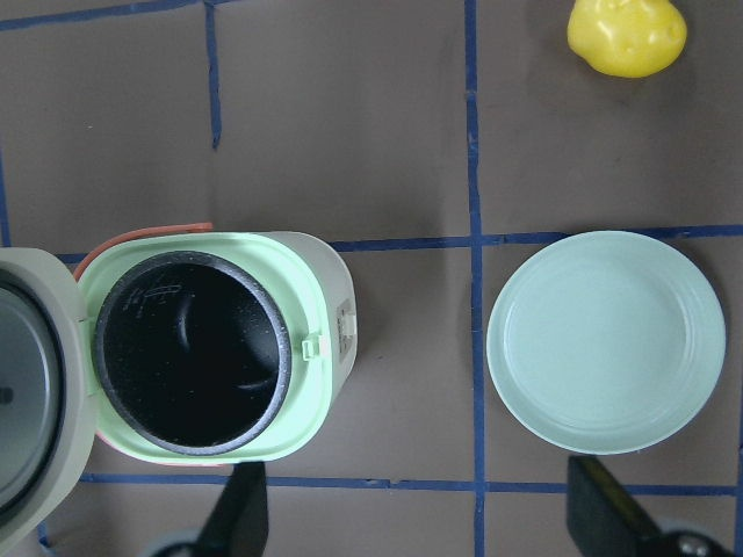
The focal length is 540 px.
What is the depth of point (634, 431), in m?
0.483
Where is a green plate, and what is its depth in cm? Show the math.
Position in the image: (607, 325)
Edges: (606, 231), (606, 453)
Apparent size = 453 - 231 = 222 px
Real size ~ 20.0 cm
Depth = focal length * real size / apparent size = 540 * 20.0 / 222 = 48.6 cm
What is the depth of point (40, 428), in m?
0.343
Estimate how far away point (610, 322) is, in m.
0.483
